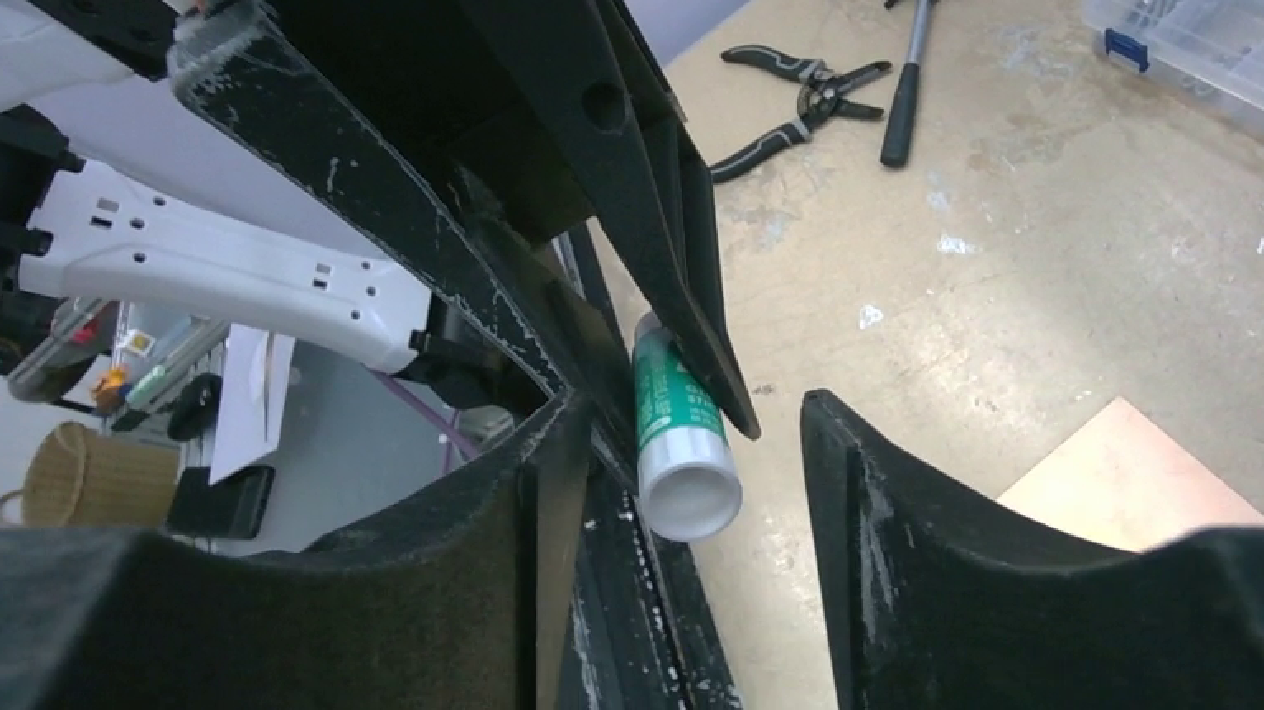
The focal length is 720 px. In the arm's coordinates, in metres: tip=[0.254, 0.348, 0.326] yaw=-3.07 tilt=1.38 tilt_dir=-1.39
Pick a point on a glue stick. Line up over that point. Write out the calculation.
Glue stick: at (687, 474)
Going straight down, the gripper lands at: (694, 453)
Error right in the image ≈ 0.003 m
Error up in the image ≈ -0.007 m
Image right, in the arm's axes = (cos(yaw), sin(yaw)) = (cos(-3.07), sin(-3.07)) = (-0.997, -0.072)
Image up, in the arm's axes = (-sin(yaw), cos(yaw)) = (0.072, -0.997)
Move = error right × image right + error up × image up = 0.003 × (-0.997, -0.072) + (-0.007) × (0.072, -0.997) = (-0.003, 0.007) m
New position = tip + move = (0.254, 0.348) + (-0.003, 0.007) = (0.251, 0.355) m
Length of the move = √((-0.003)² + 0.007²) = 0.008 m
Lined up before the move (within 0.02 m)? 0.008 < 0.02, so yes
